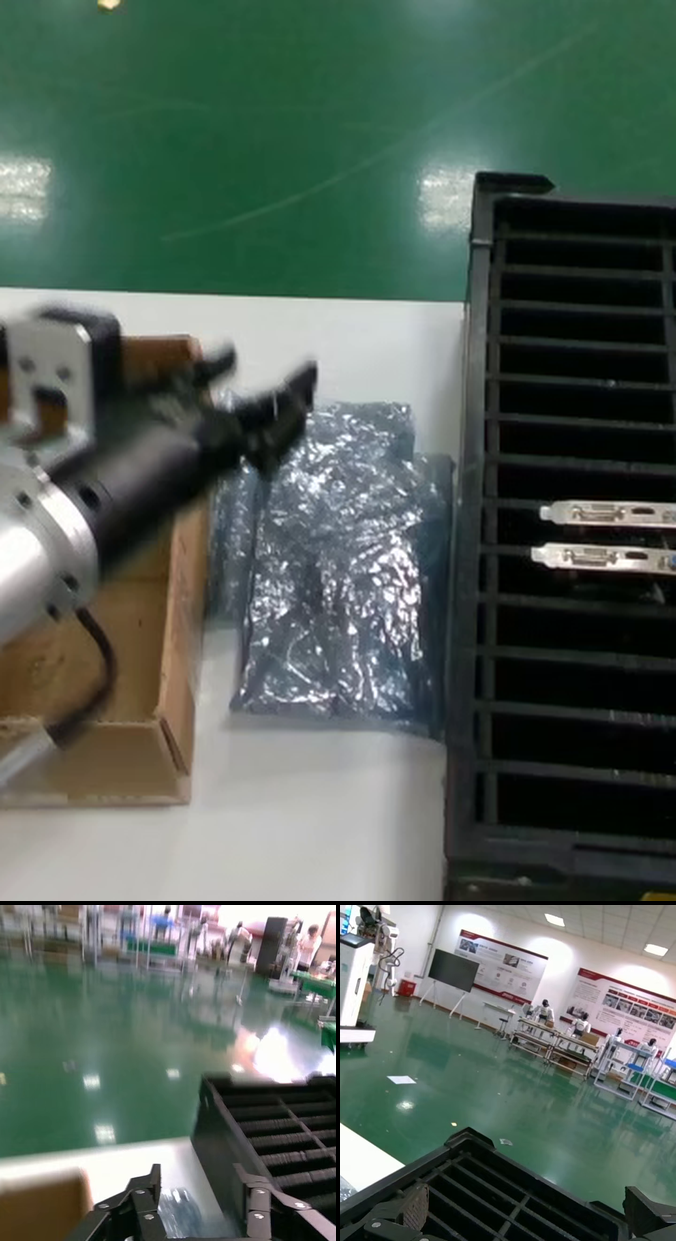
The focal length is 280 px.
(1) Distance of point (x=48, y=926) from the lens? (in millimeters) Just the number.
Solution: 5567
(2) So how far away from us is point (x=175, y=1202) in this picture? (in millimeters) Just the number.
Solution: 446
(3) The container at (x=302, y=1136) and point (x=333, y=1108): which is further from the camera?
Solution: point (x=333, y=1108)
